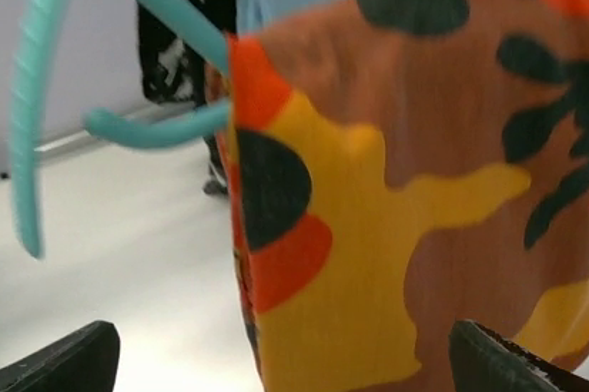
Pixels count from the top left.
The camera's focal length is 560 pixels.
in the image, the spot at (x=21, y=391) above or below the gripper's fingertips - below
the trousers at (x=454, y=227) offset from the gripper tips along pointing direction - 5 centimetres
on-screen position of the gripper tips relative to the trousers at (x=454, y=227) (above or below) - below
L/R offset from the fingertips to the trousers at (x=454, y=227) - right by 6 centimetres
